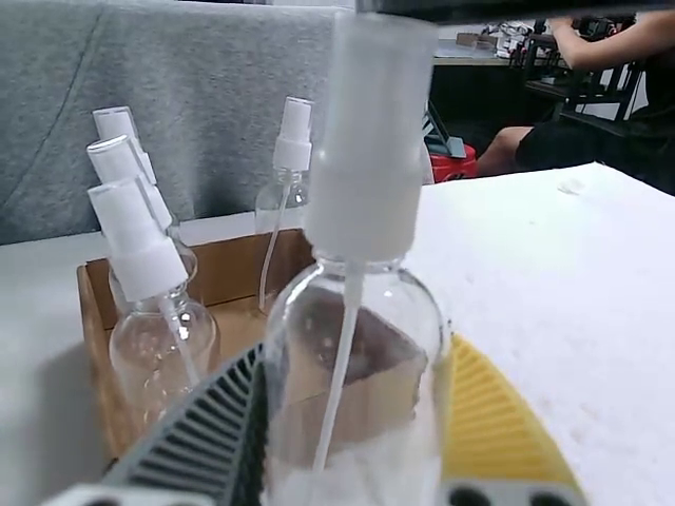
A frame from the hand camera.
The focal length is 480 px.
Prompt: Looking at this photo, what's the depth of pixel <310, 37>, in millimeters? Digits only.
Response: 475

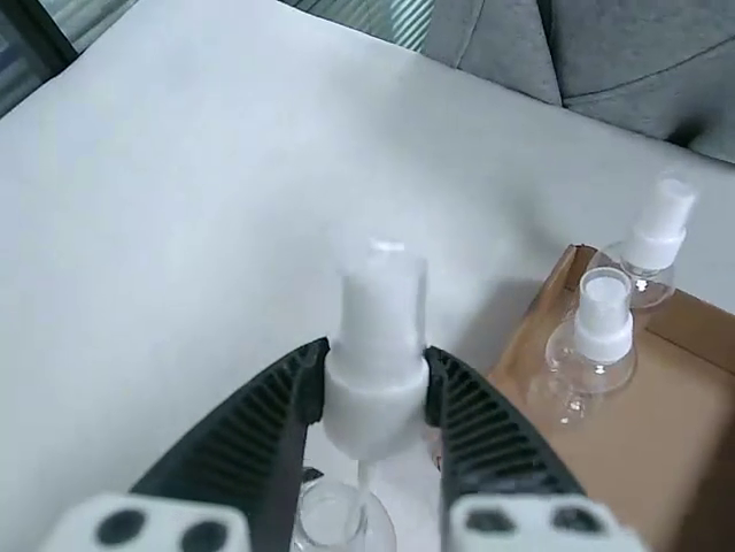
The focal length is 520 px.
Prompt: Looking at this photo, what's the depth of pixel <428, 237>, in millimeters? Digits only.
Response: 391

